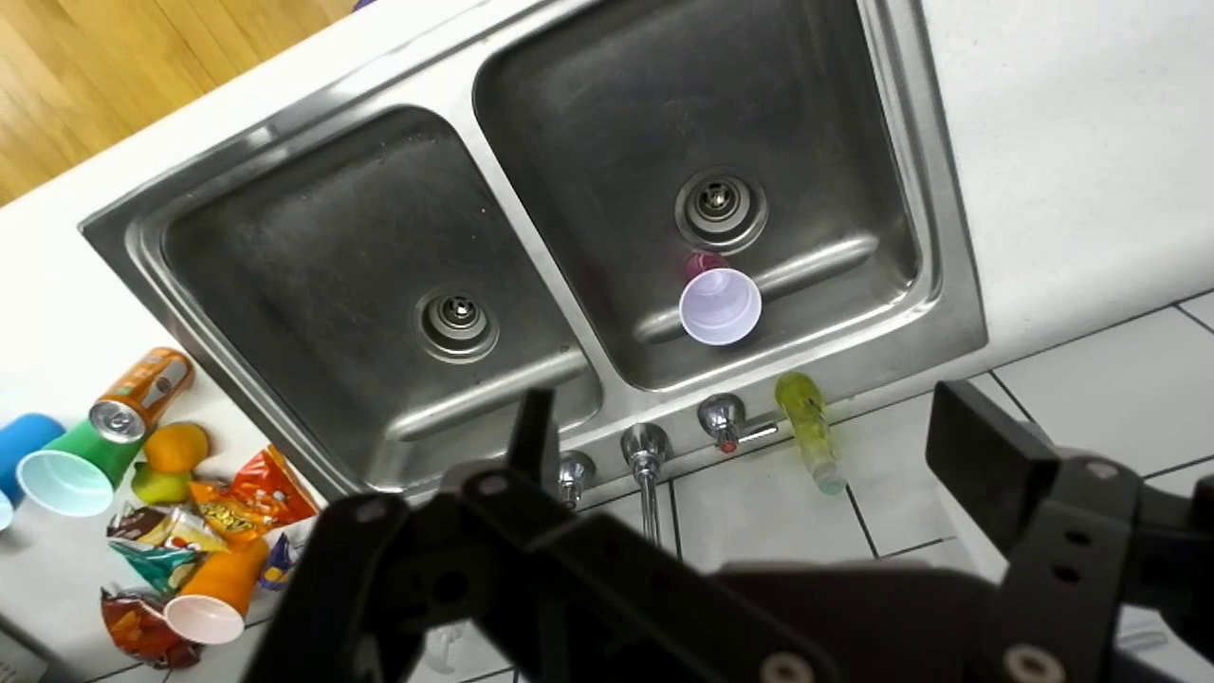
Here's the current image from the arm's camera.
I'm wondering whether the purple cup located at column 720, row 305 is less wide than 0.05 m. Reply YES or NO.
NO
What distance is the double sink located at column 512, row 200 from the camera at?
0.687 m
